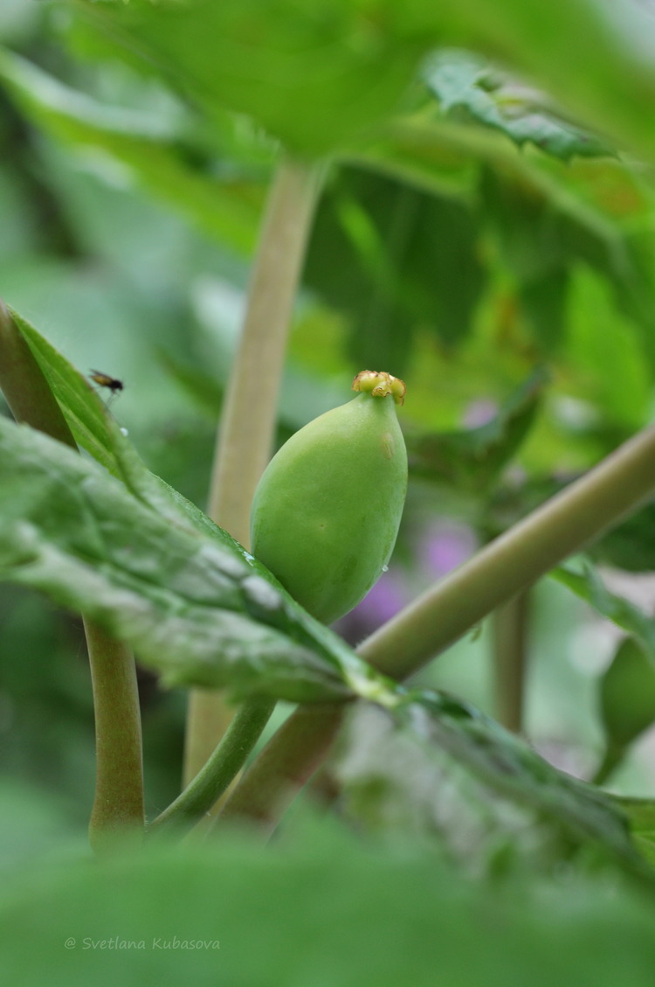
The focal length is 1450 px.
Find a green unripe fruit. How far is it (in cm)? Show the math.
Pixel: (335, 500)
Edges: (302, 603), (377, 374)
Size in the image = sqrt((377 - 302)**2 + (603 - 374)**2) = 241 px
Physical size ~ 4.2 cm
Distance from the camera = focal length * physical size / size in the image = 1450 * 4.2 / 241 = 25.3 cm
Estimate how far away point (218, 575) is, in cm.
23.2
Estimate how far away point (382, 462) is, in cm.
25.2
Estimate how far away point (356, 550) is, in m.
0.25
